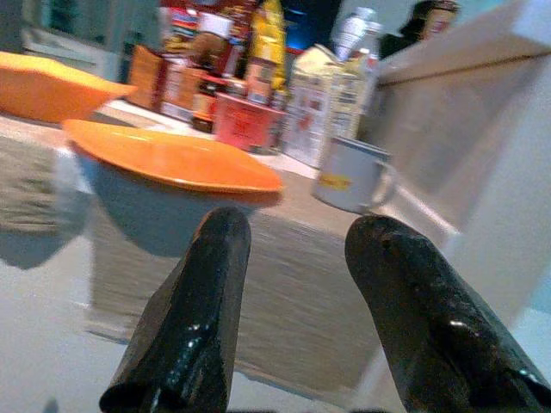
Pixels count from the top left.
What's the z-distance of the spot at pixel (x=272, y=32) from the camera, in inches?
Seen from the camera, the spot at pixel (x=272, y=32) lies at a depth of 27.3 inches.
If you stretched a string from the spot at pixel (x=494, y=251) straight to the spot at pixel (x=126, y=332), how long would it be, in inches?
As the crow flies, the spot at pixel (x=494, y=251) to the spot at pixel (x=126, y=332) is 15.6 inches.
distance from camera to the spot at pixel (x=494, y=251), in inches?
From the lens, the spot at pixel (x=494, y=251) is about 12.6 inches away.
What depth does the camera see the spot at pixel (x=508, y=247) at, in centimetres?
The z-distance from the camera to the spot at pixel (x=508, y=247) is 32.0 centimetres.
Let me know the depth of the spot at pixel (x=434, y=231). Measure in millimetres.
The z-distance from the camera to the spot at pixel (x=434, y=231) is 353 millimetres.
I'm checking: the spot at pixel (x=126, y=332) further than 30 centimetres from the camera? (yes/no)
Yes.
